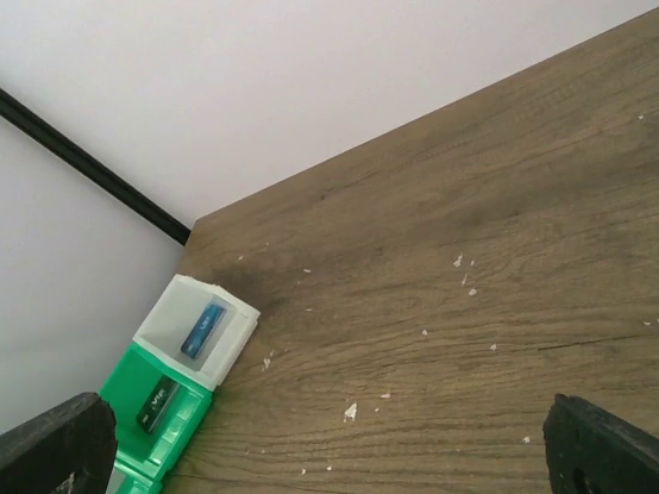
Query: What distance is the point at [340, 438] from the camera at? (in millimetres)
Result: It's about 465 millimetres away.
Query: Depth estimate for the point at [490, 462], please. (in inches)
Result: That's 14.4 inches.
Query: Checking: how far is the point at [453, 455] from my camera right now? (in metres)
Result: Somewhere near 0.387 metres.
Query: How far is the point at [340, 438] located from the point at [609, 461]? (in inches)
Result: Just about 16.7 inches.
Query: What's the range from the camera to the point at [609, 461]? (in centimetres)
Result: Roughly 7.4 centimetres from the viewpoint.
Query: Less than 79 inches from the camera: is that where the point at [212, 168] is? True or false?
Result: True.
